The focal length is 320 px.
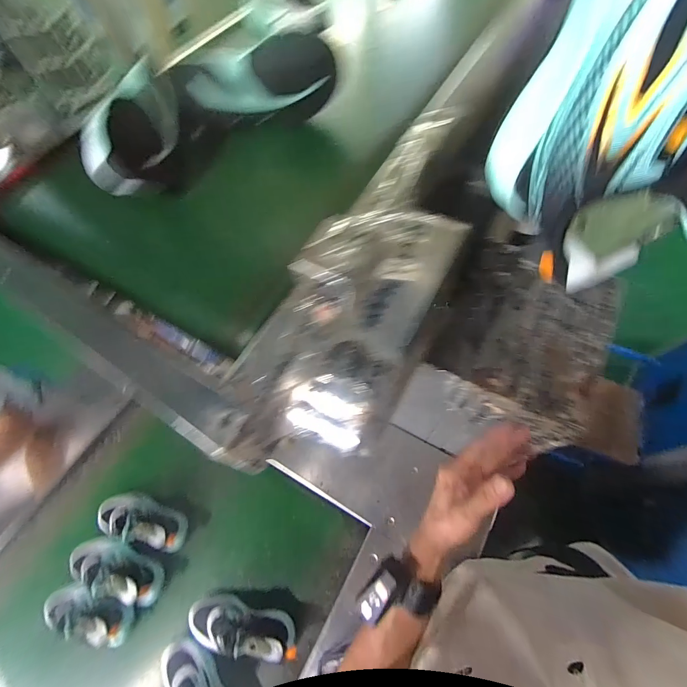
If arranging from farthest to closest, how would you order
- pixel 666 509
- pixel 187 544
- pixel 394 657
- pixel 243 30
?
pixel 666 509 → pixel 187 544 → pixel 243 30 → pixel 394 657

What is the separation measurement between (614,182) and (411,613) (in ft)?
1.425

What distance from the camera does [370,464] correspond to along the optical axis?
0.814 m

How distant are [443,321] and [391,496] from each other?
50.8 cm

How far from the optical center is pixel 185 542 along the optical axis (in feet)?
2.636

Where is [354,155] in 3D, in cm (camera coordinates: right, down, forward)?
(1.6, -27.0, 46.4)

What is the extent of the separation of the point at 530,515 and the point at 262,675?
1.252 meters

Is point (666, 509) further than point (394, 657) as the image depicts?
Yes

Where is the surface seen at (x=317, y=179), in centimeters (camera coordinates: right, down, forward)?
(-3.7, -23.7, 46.5)

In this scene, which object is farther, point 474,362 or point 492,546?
point 492,546

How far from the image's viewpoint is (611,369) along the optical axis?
1617mm

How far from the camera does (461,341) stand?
1.678 ft

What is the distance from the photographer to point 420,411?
0.827 m

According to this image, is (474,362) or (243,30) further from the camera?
(243,30)

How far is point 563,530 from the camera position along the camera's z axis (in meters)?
1.291

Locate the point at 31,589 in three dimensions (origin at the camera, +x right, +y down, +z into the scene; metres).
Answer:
(-0.779, 0.614, 0.806)

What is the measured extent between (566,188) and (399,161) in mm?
243

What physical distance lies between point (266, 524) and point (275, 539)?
4.0cm

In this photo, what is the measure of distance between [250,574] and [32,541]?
0.597m

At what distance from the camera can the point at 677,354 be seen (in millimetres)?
1208

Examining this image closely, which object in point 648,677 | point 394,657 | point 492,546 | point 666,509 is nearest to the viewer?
point 648,677

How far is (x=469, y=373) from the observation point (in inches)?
19.20

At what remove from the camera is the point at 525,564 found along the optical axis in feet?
1.850
